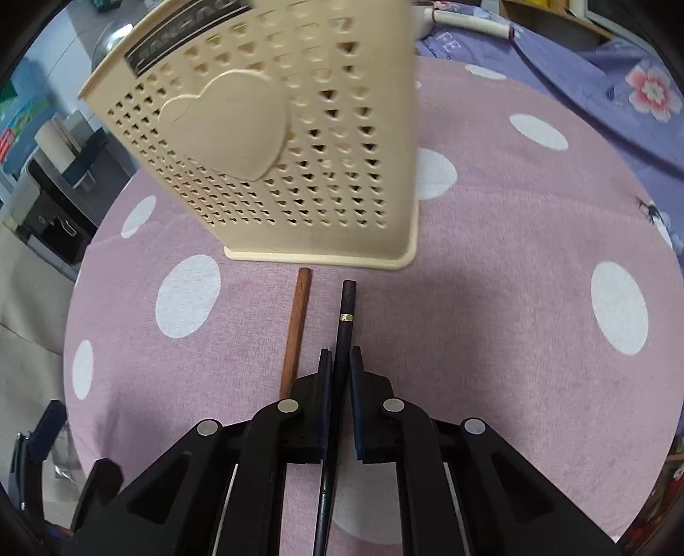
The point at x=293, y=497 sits 10.2 centimeters from the camera.
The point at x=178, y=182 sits 10.6 centimeters from the camera.
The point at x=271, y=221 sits 13.1 centimeters from the camera.
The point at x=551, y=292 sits 11.9 centimeters from the camera.
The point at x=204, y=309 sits 16.4 centimeters from the camera.
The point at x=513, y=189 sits 15.6 centimeters from the camera.
